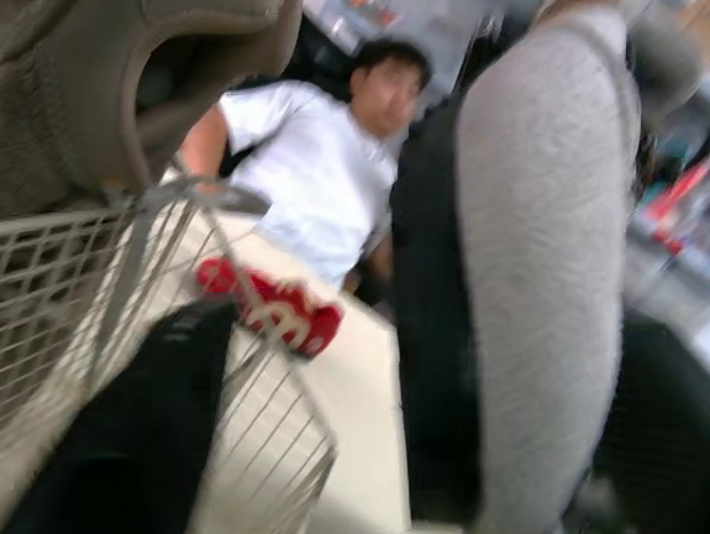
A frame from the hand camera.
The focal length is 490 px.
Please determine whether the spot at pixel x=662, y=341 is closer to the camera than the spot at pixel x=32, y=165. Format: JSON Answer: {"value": true}
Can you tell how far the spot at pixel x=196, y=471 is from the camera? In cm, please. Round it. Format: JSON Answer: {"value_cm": 8}
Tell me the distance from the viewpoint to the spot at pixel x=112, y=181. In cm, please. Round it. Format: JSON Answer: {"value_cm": 15}
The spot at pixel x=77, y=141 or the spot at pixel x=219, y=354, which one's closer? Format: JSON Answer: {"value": "spot at pixel x=219, y=354"}
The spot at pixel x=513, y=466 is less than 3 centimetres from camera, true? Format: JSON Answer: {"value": false}
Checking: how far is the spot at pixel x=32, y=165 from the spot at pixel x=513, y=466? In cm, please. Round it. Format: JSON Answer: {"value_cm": 15}
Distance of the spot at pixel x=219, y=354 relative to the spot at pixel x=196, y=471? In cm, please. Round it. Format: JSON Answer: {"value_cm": 2}
